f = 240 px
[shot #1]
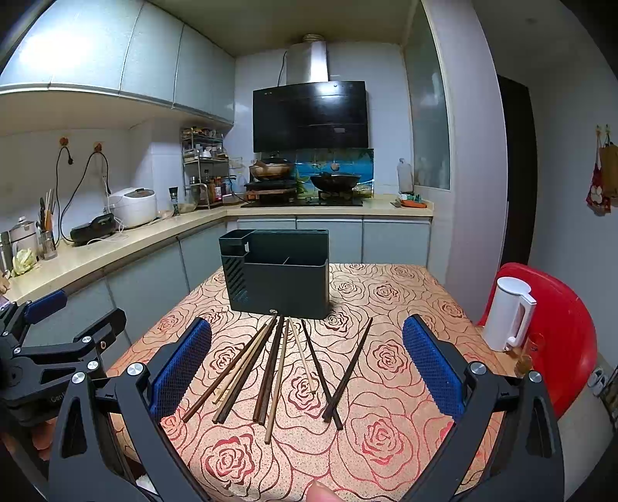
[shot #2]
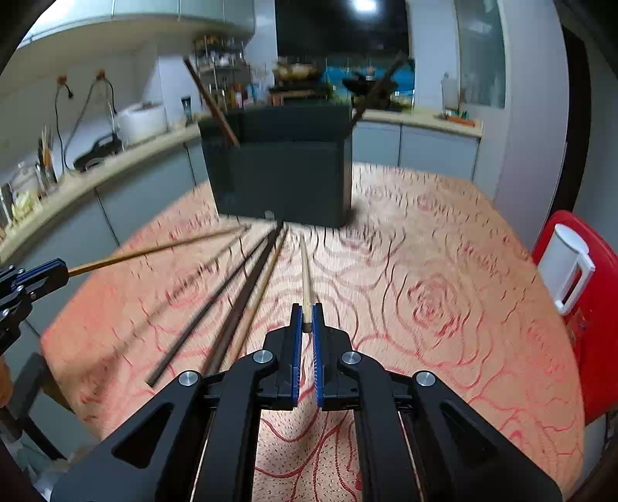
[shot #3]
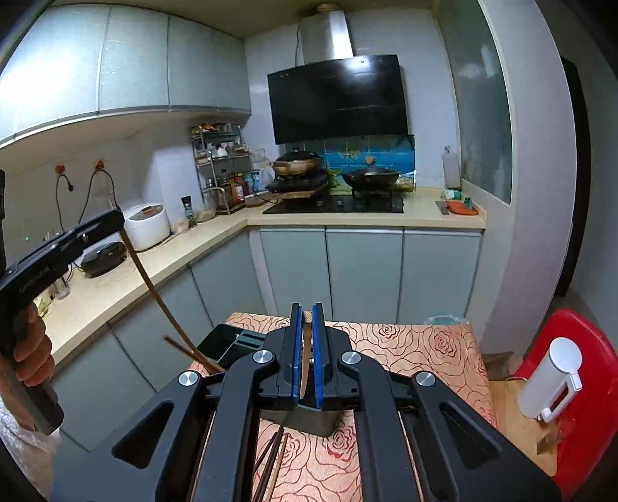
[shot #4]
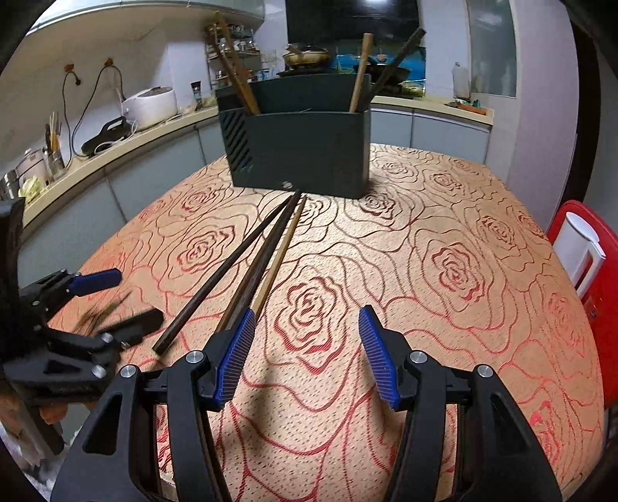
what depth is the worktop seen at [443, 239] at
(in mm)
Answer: 227 mm
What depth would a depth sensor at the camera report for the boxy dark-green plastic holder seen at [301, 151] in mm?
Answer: 282 mm
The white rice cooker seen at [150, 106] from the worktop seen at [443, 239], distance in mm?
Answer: 1234 mm
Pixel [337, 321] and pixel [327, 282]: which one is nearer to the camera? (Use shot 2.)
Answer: Pixel [337, 321]
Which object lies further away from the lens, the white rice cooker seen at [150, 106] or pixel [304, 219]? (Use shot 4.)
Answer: The white rice cooker seen at [150, 106]
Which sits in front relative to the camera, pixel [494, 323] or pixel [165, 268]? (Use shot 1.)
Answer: Pixel [494, 323]
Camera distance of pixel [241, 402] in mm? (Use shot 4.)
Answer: 121 mm
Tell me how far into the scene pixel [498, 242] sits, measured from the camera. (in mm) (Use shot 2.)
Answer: 273 mm
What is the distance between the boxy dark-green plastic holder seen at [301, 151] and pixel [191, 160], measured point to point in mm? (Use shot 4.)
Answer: 736 mm
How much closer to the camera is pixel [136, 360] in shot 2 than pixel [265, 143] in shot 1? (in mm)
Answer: 1448 mm
